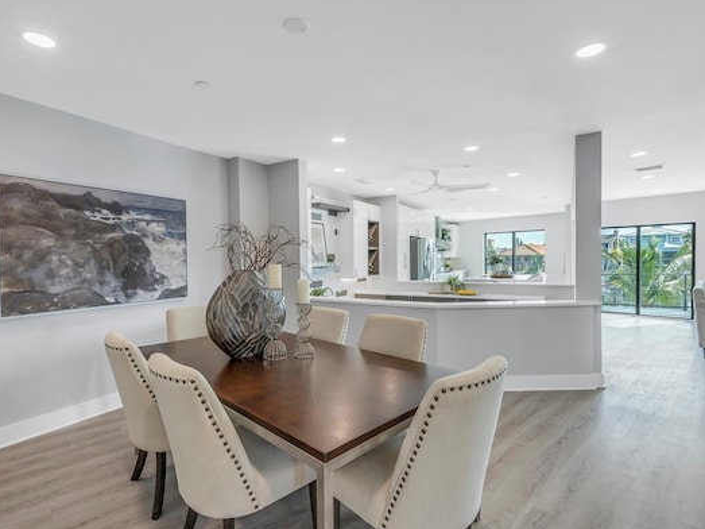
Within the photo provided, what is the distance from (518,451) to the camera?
2.65m

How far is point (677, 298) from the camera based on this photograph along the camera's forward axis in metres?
7.84

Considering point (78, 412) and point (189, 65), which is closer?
point (189, 65)

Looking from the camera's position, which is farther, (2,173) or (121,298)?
(121,298)

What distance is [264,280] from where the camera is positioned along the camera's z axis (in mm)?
2373

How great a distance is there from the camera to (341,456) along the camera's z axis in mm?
1217

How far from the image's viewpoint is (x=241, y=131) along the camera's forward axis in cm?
353

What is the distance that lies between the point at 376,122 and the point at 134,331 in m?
2.91

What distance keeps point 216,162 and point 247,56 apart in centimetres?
229

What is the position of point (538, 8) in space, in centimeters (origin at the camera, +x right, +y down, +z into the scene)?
(88, -122, 190)

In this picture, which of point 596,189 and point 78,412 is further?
point 596,189

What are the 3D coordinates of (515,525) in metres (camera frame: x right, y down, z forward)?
(0.80, 1.29, 1.92)

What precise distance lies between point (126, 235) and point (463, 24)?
10.1 feet

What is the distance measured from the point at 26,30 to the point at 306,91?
1.55 meters

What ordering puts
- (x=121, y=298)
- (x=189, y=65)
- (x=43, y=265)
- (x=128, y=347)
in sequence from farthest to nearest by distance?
(x=121, y=298)
(x=43, y=265)
(x=189, y=65)
(x=128, y=347)

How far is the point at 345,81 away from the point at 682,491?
314 cm

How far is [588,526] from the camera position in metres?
1.91

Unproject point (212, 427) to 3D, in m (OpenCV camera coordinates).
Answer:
(-0.50, 0.57, 1.35)

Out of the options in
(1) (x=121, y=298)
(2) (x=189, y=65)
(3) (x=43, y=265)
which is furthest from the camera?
(1) (x=121, y=298)

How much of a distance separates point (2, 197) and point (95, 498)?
2.13 m

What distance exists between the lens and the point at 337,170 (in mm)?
5109

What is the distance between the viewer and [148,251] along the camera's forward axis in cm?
361

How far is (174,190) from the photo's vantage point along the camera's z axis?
3.90m
